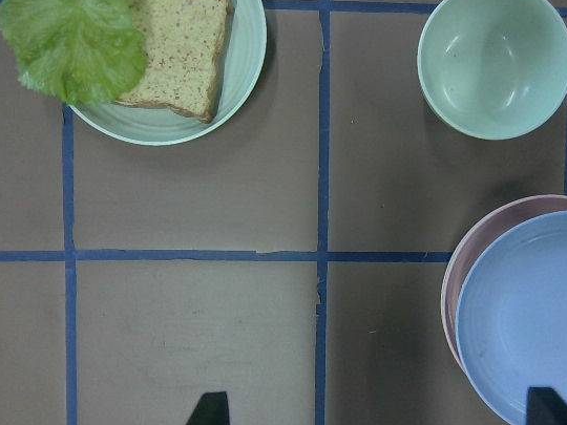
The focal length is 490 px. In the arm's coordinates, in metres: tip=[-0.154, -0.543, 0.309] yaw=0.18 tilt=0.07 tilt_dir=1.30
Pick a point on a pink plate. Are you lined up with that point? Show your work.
Pink plate: at (528, 208)
Going straight down, the gripper lands at: (339, 271)
Error right in the image ≈ 0.177 m
Error up in the image ≈ 0.060 m
Image right, in the arm's axes = (cos(yaw), sin(yaw)) = (cos(0.18), sin(0.18)) = (0.984, 0.179)
Image up, in the arm's axes = (-sin(yaw), cos(yaw)) = (-0.179, 0.984)
Move = error right × image right + error up × image up = 0.177 × (0.984, 0.179) + 0.060 × (-0.179, 0.984) = (0.163, 0.091) m
Target = tip + move = (-0.154, -0.543) + (0.163, 0.091) = (0.009, -0.452) m
Length of the move = √(0.163² + 0.091²) = 0.187 m
Lined up (within 0.02 m)? 0.187 ≥ 0.02, so no
